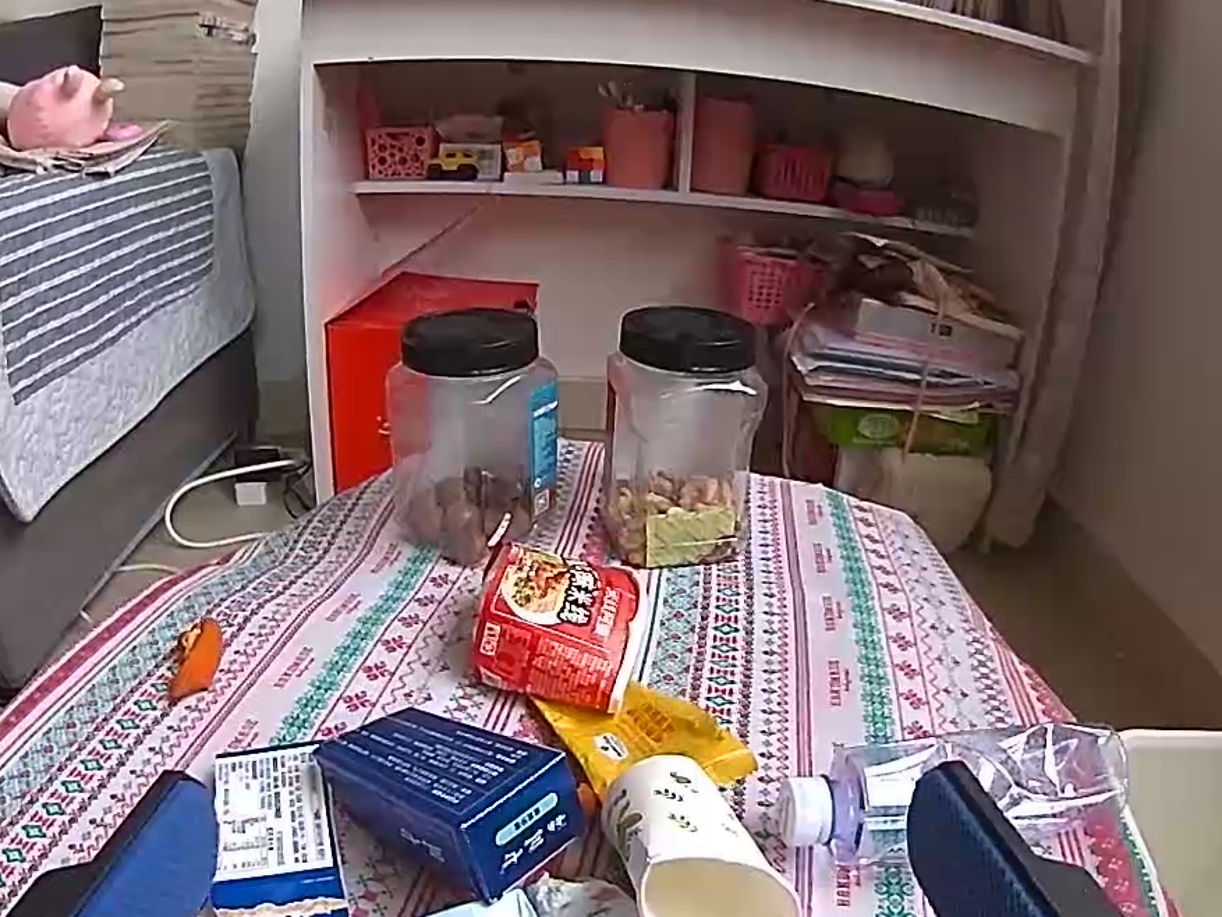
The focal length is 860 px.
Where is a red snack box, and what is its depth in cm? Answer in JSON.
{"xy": [562, 630], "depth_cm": 45.9}
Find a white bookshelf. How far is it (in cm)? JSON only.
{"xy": [680, 108], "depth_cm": 113.6}
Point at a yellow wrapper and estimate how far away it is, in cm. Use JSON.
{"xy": [645, 735], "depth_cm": 43.6}
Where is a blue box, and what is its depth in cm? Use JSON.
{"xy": [450, 797], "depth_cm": 31.7}
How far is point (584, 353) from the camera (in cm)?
148.2
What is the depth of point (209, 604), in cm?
54.1
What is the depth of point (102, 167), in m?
0.81
